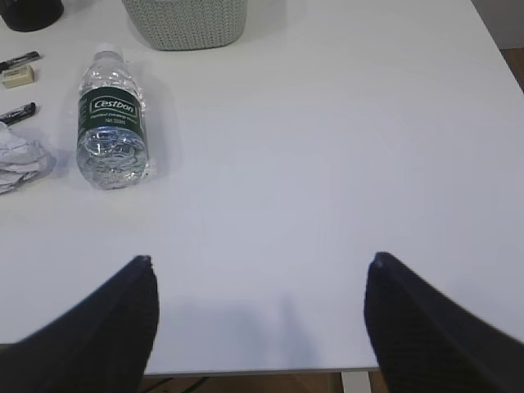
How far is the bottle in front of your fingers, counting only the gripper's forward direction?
around 0.263 metres
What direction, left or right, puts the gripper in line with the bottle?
left
